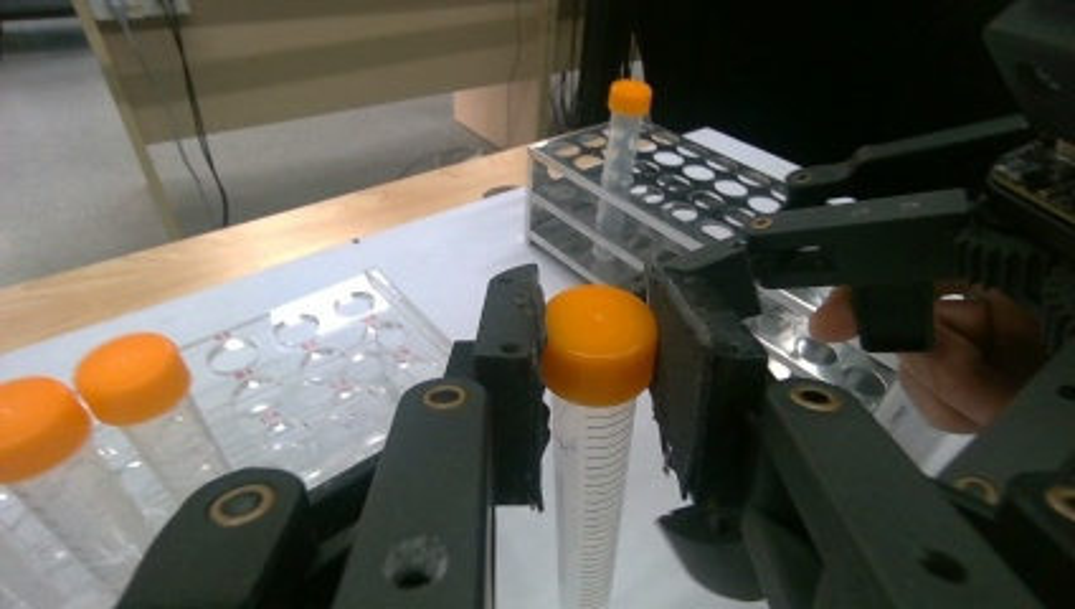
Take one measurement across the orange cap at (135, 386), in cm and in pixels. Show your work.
Actual size: about 2.1 cm
Opposite edges: (112, 340), (151, 417)
Size in pixels = sqrt((151 - 112)^2 + (417 - 340)^2) = 86 px
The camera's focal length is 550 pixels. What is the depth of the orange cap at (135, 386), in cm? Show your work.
Depth = focal length * actual size / size in pixels = 550 * 2.1 / 86 = 13.4 cm
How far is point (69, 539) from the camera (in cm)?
13.5
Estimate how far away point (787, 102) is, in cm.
112.3
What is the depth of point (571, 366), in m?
0.09
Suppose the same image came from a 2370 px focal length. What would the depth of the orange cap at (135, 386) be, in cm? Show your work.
Depth = focal length * actual size / size in pixels = 2370 * 2.1 / 86 = 57.9 cm
